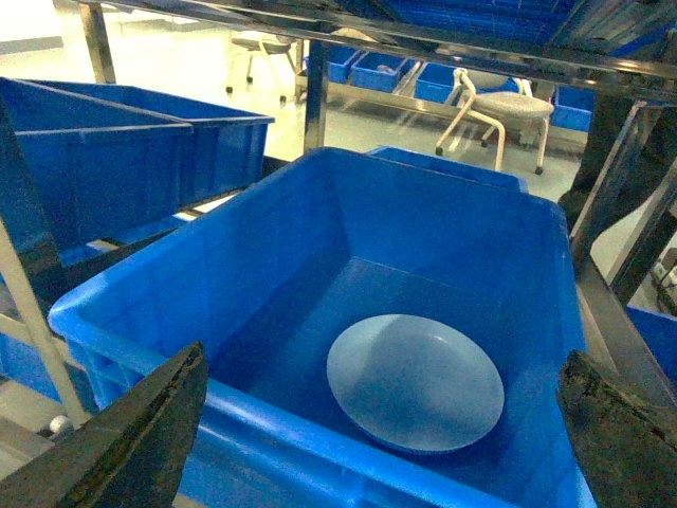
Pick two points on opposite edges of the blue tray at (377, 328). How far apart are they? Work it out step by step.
Physical size ≈ 35.5 cm
Edges: (53, 327), (581, 329)
Size in pixels = √((581 − 53)² + (329 − 327)²) = 528 px
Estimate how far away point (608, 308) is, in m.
0.729
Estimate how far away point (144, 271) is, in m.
0.307
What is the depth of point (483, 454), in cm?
39.5
